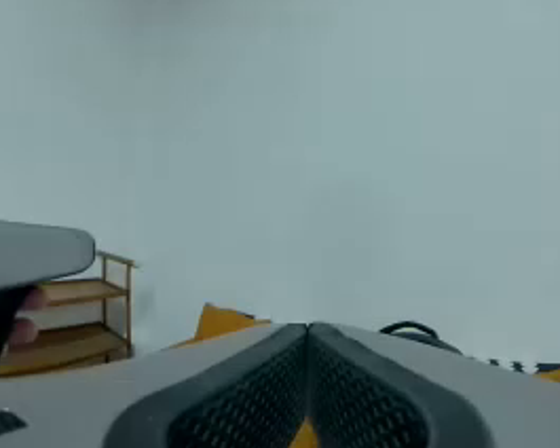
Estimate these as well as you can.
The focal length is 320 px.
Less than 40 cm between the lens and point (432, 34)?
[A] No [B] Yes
A

